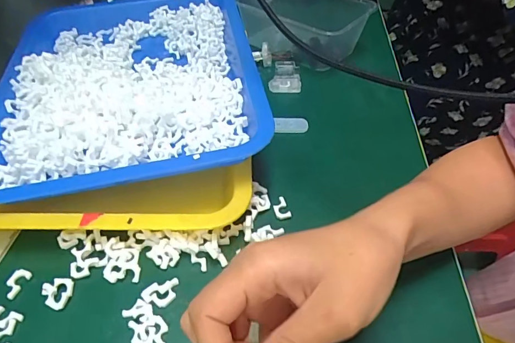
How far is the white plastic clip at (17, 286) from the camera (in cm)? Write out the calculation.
Endpoints: (29, 271), (7, 298)
Real size ≈ 2.6 cm
Size in the image = √((29 - 7)² + (298 - 271)²) = 35 px
Focal length ≈ 390 px
Depth = focal length × real size / size in the image = 390 × 2.6 / 35 = 29.0 cm
